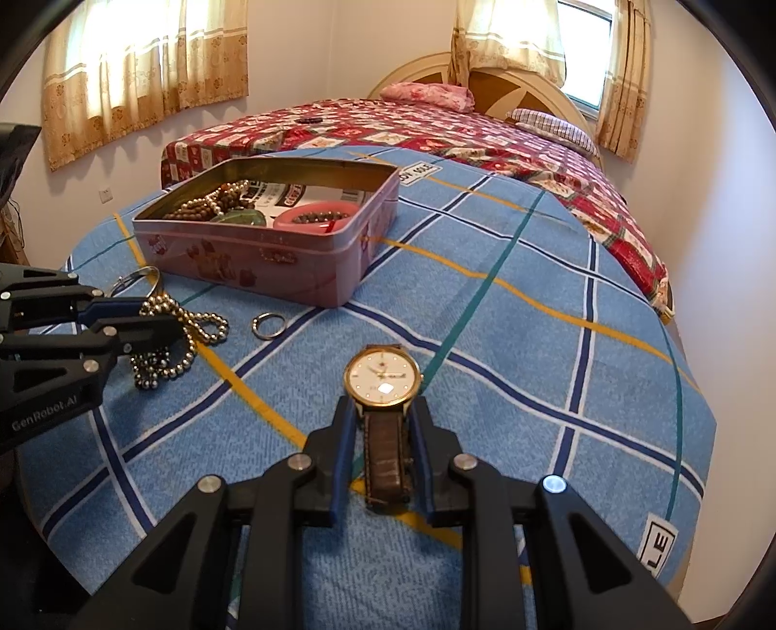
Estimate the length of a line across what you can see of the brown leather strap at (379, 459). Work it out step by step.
Physical size ≈ 1.4 cm
Opposite edges: (364, 460), (403, 458)
Size in the image = √((403 - 364)² + (460 - 458)²) = 39 px
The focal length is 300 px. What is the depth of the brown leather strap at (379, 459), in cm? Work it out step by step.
Depth = focal length · physical size / size in the image = 300 · 1.4 / 39 = 10.8 cm
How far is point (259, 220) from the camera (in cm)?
21.9
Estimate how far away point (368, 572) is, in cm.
7.5
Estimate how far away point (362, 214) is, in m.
0.16
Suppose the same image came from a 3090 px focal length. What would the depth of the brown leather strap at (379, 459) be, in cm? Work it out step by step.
Depth = focal length · physical size / size in the image = 3090 · 1.4 / 39 = 110.9 cm
